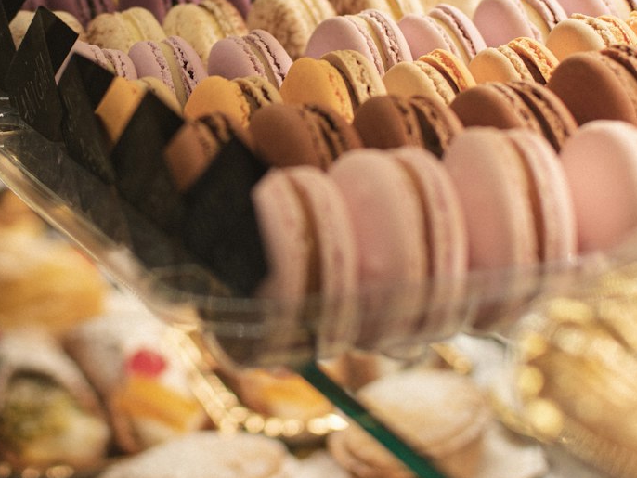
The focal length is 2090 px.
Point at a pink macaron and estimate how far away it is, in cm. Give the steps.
Location: (512, 198)
Edge pixels: (474, 126), (544, 262)
Span in pixels = √((544 - 474)² + (262 - 126)²) = 153 px
Physical span ≈ 3.7 cm
Distance = focal length × physical span / span in pixels = 2090 × 3.7 / 153 = 50.5 cm
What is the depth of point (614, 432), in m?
0.494
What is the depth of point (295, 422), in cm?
82.8
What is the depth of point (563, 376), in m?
0.502
